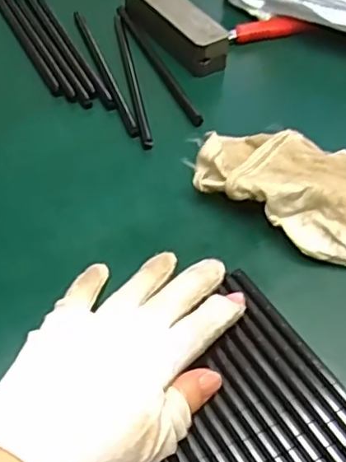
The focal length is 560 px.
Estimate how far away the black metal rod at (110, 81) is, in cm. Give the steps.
Opposite edges: (76, 12), (136, 136)
True size ≈ 11.5 cm
Apparent size = √((136 − 76)² + (136 − 12)²) = 138 px
Distance = focal length × true size / apparent size = 560 × 11.5 / 138 = 46.7 cm
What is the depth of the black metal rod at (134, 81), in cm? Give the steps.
Opposite edges: (115, 14), (149, 149)
True size ≈ 11.4 cm
Apparent size = √((149 − 115)² + (149 − 14)²) = 139 px
Distance = focal length × true size / apparent size = 560 × 11.4 / 139 = 45.9 cm
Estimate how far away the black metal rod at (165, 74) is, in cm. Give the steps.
Opposite edges: (118, 7), (201, 124)
True size ≈ 12.0 cm
Apparent size = √((201 − 118)² + (124 − 7)²) = 143 px
Distance = focal length × true size / apparent size = 560 × 12.0 / 143 = 47.0 cm
